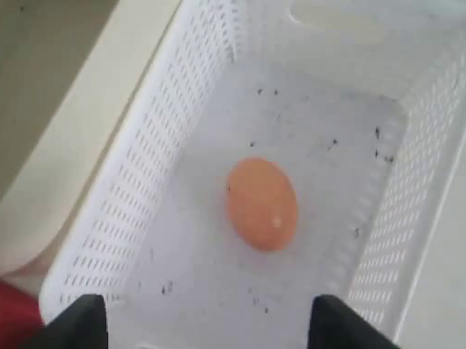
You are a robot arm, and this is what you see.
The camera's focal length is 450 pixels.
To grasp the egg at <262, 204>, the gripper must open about 0.044 meters.
